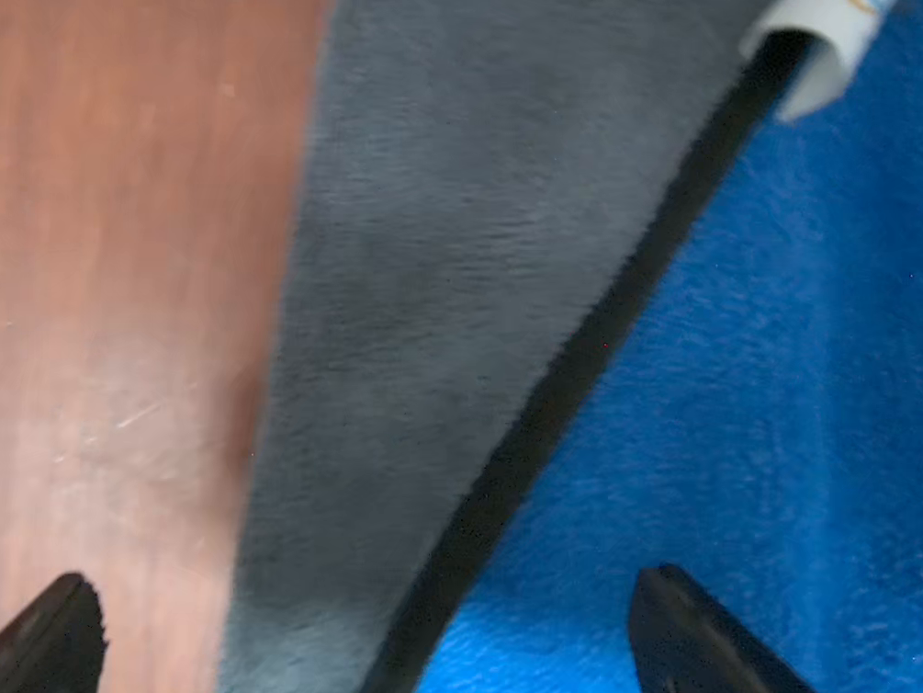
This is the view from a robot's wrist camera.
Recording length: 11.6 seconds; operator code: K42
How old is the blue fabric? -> The photo can't show how old the blue fabric is.
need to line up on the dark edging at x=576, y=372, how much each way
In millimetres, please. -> Right 36 mm, up 17 mm
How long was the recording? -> The recording was 11.6 seconds long.
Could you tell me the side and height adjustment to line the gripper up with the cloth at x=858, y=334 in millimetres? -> Right 88 mm, up 25 mm
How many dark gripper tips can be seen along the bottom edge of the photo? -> There are two dark gripper tips.
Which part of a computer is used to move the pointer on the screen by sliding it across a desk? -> The mouse
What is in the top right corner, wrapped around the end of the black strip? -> A curled white piece, like paper
